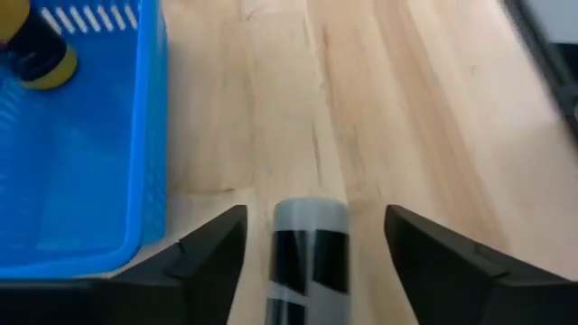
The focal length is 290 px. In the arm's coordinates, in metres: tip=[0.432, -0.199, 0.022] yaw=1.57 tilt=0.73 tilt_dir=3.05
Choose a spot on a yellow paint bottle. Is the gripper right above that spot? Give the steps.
Yellow paint bottle: pixel (42, 60)
Where the gripper would land: (317, 217)
Error right in the image ≈ -0.130 m
Error up in the image ≈ 0.078 m
Image right, in the arm's axes = (cos(yaw), sin(yaw)) = (cos(1.57), sin(1.57)) = (0.001, 1.000)
Image up, in the arm's axes = (-sin(yaw), cos(yaw)) = (-1.000, 0.001)
Move = error right × image right + error up × image up = -0.130 × (0.001, 1.000) + 0.078 × (-1.000, 0.001) = (-0.078, -0.130) m
Goal = tip + move = (0.432, -0.199) + (-0.078, -0.130) = (0.354, -0.329) m
Length of the move = √((-0.078)² + (-0.130)²) = 0.152 m
Lined up (within 0.02 m)? 0.152 ≥ 0.02, so no
